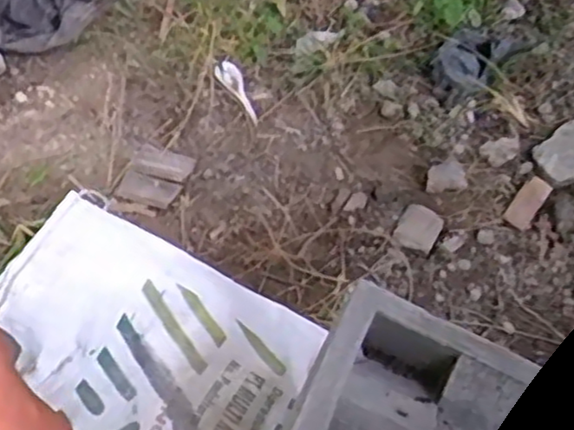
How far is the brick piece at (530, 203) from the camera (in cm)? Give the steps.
Opposite edges: (543, 179), (512, 226)
Actual size ≈ 7.4 cm
Apparent size = √((543 − 512)² + (226 − 179)²) = 56 px
Focal length ≈ 690 px
Distance = focal length × actual size / apparent size = 690 × 7.4 / 56 = 91.2 cm
